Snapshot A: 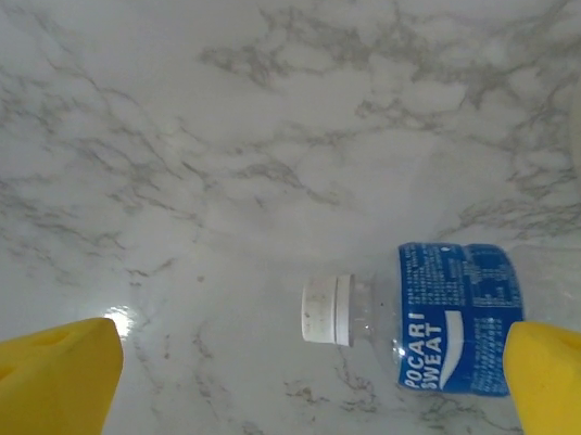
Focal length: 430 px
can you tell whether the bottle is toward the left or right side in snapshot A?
Right.

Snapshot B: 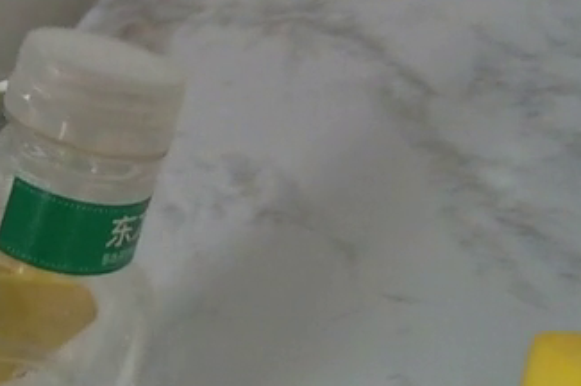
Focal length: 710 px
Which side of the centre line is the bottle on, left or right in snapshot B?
Left.

